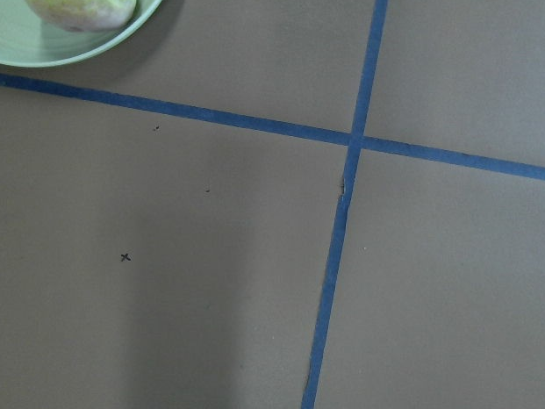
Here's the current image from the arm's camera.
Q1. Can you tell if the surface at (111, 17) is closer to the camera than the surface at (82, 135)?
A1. yes

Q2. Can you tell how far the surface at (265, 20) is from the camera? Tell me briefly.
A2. About 12.7 inches.

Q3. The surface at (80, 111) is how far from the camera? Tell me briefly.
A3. Approximately 12.9 inches.

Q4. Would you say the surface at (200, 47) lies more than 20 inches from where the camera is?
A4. no

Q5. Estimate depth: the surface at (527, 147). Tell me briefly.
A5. Somewhere near 12.7 inches.

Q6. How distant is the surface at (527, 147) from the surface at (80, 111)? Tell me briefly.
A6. Roughly 14.2 inches in a straight line.

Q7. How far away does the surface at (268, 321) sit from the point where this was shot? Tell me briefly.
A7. Somewhere near 12.9 inches.

